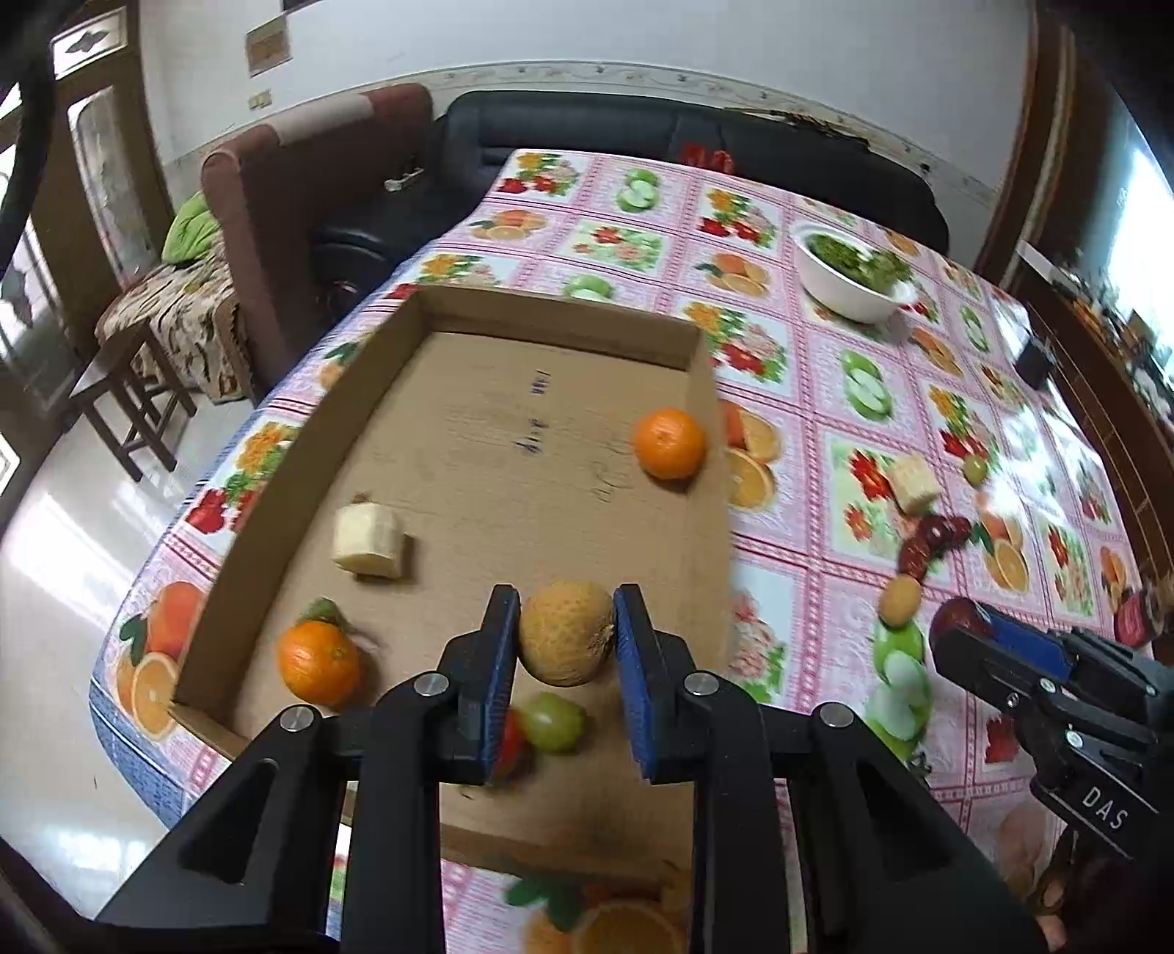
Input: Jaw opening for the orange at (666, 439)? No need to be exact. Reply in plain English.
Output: Around 37 mm across.
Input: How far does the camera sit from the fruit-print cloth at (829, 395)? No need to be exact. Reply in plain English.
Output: 299 mm from the camera.
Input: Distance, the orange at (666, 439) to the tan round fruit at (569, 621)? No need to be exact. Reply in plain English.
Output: Around 135 mm, point to point.
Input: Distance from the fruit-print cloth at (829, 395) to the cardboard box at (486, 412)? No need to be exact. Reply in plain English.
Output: They're about 252 mm apart.
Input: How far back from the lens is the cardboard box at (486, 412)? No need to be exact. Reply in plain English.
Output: Roughly 263 mm from the viewpoint.
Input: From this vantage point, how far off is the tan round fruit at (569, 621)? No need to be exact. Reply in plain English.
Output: Its depth is about 108 mm.
